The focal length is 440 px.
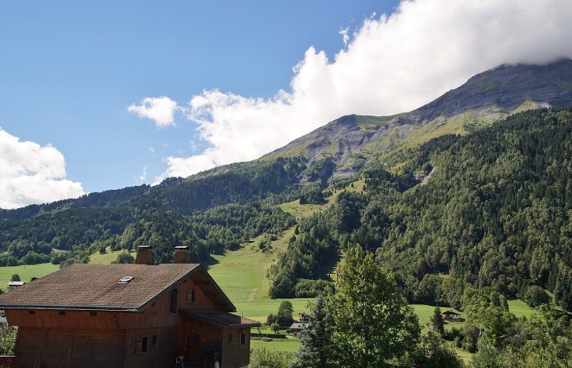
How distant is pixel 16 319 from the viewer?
2938 centimetres

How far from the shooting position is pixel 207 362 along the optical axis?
3122cm

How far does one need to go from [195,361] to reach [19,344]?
38.6ft

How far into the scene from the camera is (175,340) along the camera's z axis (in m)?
32.5

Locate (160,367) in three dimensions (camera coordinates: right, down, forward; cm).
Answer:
(-873, 1273, 3044)

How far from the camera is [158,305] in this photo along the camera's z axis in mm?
30219

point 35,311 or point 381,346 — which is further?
point 381,346

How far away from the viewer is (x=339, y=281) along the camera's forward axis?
43750 mm

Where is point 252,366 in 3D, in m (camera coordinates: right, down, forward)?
(-3.72, 20.41, 49.03)

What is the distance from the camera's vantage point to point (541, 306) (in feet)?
137

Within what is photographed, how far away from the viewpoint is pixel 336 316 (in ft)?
136

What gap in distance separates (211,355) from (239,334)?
4.63m

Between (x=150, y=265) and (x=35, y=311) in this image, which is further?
(x=150, y=265)

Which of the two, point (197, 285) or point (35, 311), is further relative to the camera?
point (197, 285)

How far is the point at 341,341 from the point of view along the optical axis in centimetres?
4106

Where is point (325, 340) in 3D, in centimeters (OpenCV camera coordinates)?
(403, 1589, 4469)

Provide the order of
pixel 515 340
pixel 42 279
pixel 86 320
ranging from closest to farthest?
pixel 86 320 < pixel 42 279 < pixel 515 340

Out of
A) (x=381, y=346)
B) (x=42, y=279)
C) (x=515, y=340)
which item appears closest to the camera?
(x=42, y=279)

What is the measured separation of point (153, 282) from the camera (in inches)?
1206

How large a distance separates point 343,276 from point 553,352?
61.4 ft

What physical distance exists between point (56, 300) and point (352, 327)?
24989mm

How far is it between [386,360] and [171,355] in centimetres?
2082

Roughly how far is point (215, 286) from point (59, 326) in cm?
1216
